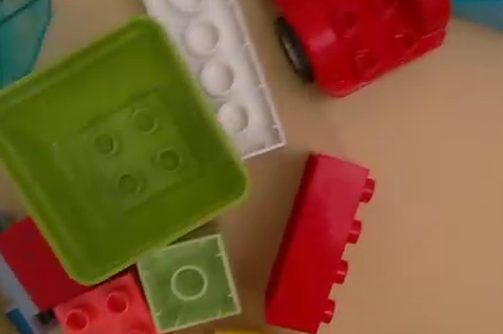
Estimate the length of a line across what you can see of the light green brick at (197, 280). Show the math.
Physical size ≈ 3.2 cm
Opposite edges: (147, 294), (230, 272)
Apparent size = √((230 − 147)² + (294 − 272)²) = 86 px
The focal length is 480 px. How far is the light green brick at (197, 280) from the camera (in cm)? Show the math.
Distance from the camera = focal length × physical size ÷ apparent size = 480 × 3.2 ÷ 86 = 17.9 cm
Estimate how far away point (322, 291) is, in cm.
17.9
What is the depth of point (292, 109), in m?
0.199
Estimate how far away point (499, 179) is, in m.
0.212
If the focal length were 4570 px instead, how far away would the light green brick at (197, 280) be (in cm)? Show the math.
Distance from the camera = focal length × physical size ÷ apparent size = 4570 × 3.2 ÷ 86 = 170.0 cm
